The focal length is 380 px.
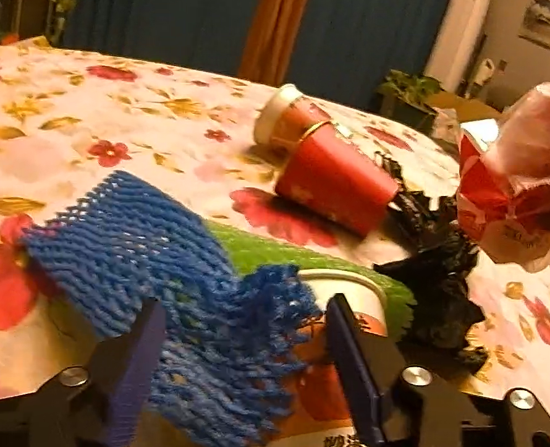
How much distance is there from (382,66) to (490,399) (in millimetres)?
3399

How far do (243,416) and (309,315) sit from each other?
0.038m

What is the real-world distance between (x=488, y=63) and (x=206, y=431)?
3593 millimetres

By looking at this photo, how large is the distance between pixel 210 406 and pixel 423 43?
3.564 metres

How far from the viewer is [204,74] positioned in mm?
560

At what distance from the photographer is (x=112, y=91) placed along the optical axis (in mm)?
401

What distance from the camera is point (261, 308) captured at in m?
0.113

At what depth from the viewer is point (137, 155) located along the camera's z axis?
0.983ft

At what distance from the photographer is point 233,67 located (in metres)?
2.844

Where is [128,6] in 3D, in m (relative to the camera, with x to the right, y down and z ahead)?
(-1.091, -1.654, 2.362)

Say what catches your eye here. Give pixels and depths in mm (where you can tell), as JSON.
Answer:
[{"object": "green foam net", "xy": [282, 252]}, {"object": "red cup", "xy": [331, 184], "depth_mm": 278}, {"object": "blue foam net", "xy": [152, 264]}, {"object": "white paper cup", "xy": [331, 413], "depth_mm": 106}]

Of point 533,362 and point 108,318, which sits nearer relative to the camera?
point 108,318

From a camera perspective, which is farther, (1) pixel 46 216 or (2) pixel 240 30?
(2) pixel 240 30

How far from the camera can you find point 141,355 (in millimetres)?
86

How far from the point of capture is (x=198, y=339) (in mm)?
114

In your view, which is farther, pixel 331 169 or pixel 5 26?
pixel 5 26

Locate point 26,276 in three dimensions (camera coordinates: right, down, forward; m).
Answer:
(-0.129, 0.029, 0.165)

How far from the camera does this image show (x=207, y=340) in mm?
114
